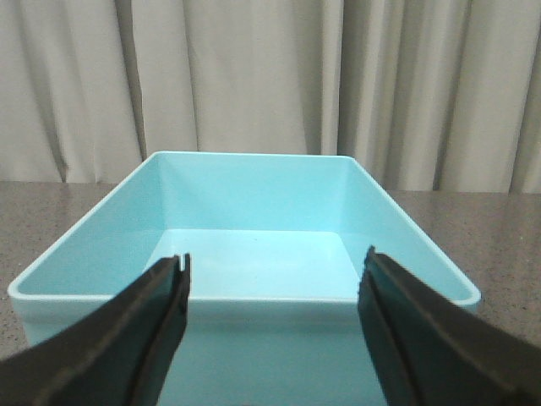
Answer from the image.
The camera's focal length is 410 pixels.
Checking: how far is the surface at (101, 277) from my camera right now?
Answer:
It's 0.316 m away.
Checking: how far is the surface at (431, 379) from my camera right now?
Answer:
It's 0.078 m away.
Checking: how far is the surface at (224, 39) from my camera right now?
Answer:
It's 0.644 m away.
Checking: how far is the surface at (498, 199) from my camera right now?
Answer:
It's 0.684 m away.
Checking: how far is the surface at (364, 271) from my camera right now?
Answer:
It's 0.115 m away.
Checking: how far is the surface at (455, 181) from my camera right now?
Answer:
It's 0.742 m away.
